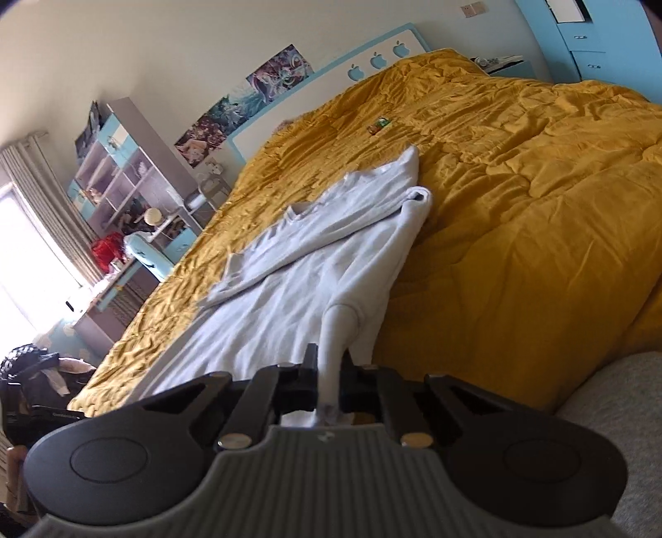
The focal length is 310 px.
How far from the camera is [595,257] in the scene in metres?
0.120

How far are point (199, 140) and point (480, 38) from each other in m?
2.186

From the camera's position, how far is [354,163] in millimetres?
718

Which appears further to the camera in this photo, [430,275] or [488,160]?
[488,160]

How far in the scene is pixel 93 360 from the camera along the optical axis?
205.5 cm

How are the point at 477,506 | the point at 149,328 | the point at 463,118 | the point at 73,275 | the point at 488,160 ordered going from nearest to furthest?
the point at 477,506, the point at 488,160, the point at 463,118, the point at 149,328, the point at 73,275

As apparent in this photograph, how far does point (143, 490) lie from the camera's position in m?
0.037

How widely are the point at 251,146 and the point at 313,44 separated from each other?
0.861 m

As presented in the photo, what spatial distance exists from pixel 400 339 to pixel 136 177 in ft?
8.986

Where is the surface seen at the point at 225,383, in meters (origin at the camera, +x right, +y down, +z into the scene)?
(-0.030, 0.030, 0.082)

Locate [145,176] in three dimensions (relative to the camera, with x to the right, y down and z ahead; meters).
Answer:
(-1.504, -0.836, 2.120)

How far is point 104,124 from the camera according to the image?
5.825ft

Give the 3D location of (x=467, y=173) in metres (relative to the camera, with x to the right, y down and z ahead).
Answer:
(0.176, -0.134, 0.351)

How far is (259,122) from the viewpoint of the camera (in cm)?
195.3

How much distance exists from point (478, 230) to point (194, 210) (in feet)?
6.955

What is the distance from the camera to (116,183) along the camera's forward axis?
220.7cm

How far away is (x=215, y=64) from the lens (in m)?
1.735

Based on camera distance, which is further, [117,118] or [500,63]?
[117,118]

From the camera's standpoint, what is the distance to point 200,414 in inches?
2.52

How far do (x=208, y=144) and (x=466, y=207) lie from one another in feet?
7.739

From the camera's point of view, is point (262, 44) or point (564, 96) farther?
point (262, 44)

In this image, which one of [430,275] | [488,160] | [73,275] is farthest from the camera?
[73,275]

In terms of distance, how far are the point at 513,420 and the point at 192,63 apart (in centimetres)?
256.3
